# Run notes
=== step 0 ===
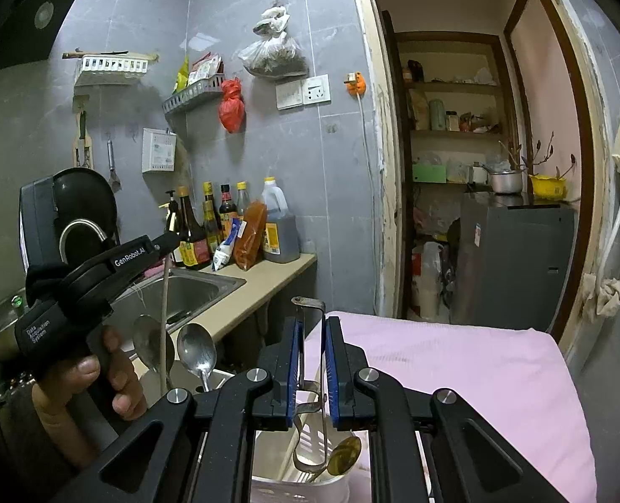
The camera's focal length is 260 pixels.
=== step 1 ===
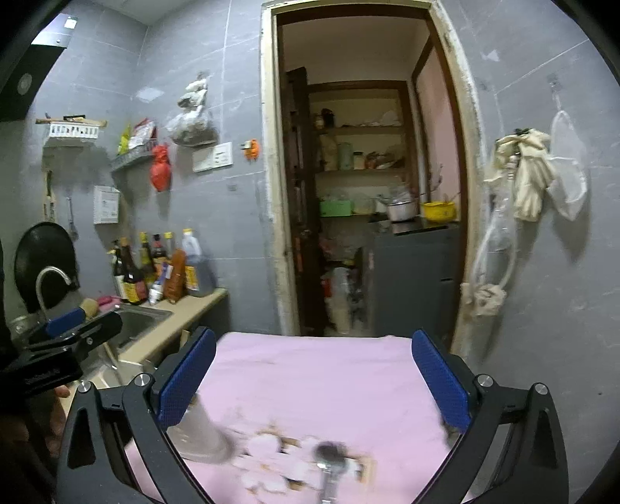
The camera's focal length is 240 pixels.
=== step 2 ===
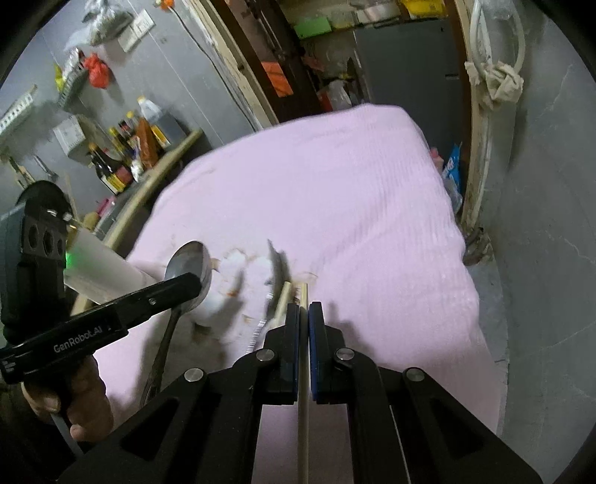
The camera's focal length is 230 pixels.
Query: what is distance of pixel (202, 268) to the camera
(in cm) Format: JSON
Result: {"value_cm": 15.4}
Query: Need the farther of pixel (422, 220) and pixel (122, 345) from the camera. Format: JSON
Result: {"value": "pixel (122, 345)"}
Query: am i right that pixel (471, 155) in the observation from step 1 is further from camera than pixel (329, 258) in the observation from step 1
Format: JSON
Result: {"value": false}
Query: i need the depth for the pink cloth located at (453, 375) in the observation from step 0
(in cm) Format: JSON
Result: {"value_cm": 29.0}
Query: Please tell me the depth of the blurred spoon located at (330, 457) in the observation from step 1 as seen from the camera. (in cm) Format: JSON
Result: {"value_cm": 24.5}
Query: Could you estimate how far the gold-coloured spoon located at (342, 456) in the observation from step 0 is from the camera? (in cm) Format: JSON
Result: {"value_cm": 11.1}
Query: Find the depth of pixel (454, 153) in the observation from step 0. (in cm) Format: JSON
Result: {"value_cm": 162.0}
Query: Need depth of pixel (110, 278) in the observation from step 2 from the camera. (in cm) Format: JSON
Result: {"value_cm": 19.0}
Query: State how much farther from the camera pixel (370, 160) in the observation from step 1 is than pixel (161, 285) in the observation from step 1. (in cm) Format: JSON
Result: {"value_cm": 109.8}
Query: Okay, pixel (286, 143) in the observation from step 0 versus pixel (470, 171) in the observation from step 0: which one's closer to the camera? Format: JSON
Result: {"value": "pixel (286, 143) in the observation from step 0"}
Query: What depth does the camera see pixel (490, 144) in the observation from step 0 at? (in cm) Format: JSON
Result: {"value_cm": 146.7}
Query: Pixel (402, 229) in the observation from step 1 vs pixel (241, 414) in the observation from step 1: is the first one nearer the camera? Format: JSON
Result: {"value": false}
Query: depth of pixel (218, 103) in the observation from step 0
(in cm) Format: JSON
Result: {"value_cm": 79.6}
